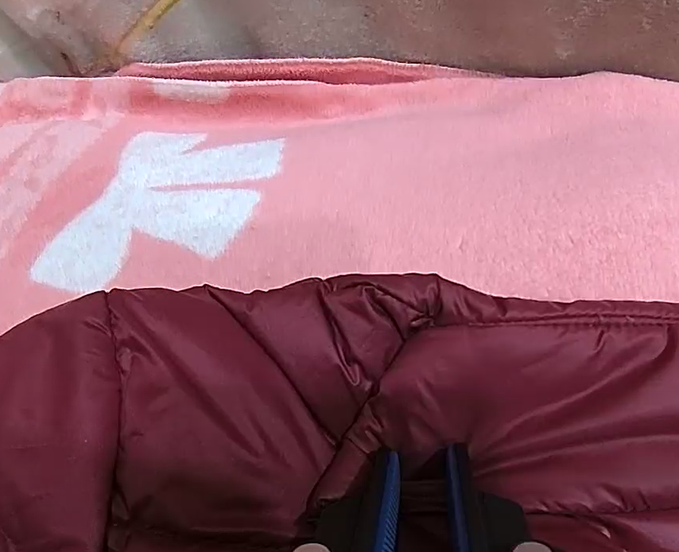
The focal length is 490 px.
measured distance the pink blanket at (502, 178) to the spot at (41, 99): 26.0 centimetres
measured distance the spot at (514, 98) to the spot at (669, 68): 9.2 centimetres
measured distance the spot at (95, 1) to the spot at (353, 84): 15.6 centimetres
